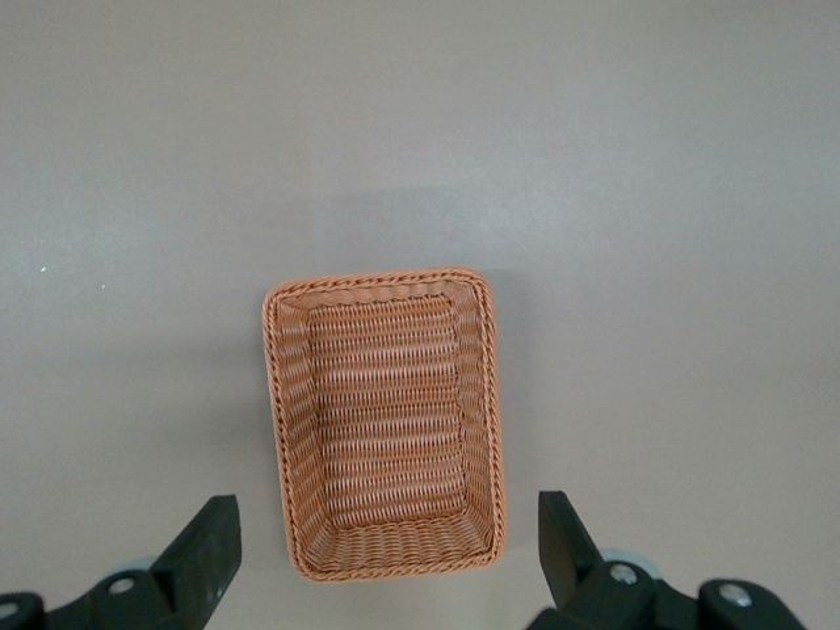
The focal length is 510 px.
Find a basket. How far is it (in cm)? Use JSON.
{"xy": [381, 360], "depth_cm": 59.8}
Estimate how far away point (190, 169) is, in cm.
57.6
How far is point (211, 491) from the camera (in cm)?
61.3
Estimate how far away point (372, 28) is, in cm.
56.3
